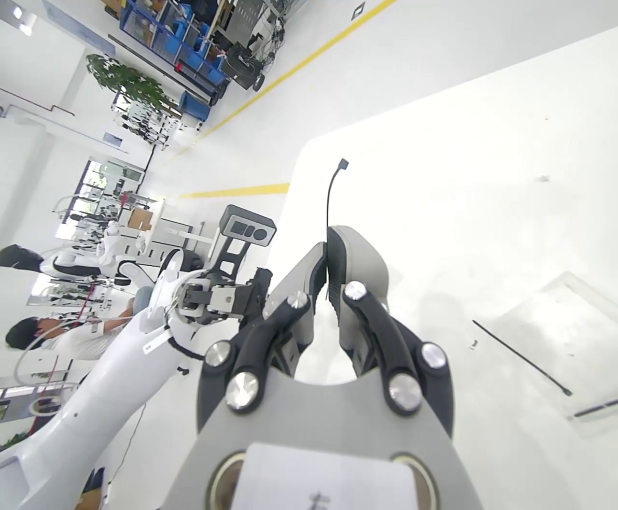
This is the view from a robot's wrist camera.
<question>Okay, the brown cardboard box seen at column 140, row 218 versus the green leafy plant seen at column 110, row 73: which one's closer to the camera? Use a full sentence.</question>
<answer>Of the brown cardboard box seen at column 140, row 218 and the green leafy plant seen at column 110, row 73, the lower depth value goes to the brown cardboard box.</answer>
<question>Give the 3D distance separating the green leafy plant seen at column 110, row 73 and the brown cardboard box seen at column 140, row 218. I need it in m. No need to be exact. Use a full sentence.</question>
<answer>distance from the green leafy plant seen at column 110, row 73 to the brown cardboard box seen at column 140, row 218 is roughly 3.7 m</answer>
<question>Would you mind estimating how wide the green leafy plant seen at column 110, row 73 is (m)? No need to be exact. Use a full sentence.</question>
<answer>The span of the green leafy plant seen at column 110, row 73 from edge to edge is 0.5 m.</answer>
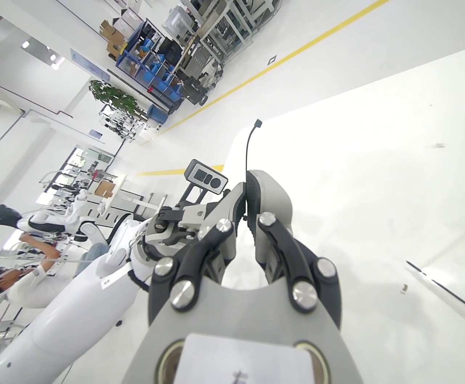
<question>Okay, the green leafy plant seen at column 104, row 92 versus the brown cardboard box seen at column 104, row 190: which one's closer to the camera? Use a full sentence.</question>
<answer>Of the green leafy plant seen at column 104, row 92 and the brown cardboard box seen at column 104, row 190, the lower depth value goes to the brown cardboard box.</answer>
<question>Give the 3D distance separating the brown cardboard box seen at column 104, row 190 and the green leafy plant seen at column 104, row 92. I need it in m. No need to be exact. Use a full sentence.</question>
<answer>distance from the brown cardboard box seen at column 104, row 190 to the green leafy plant seen at column 104, row 92 is roughly 3.6 m</answer>
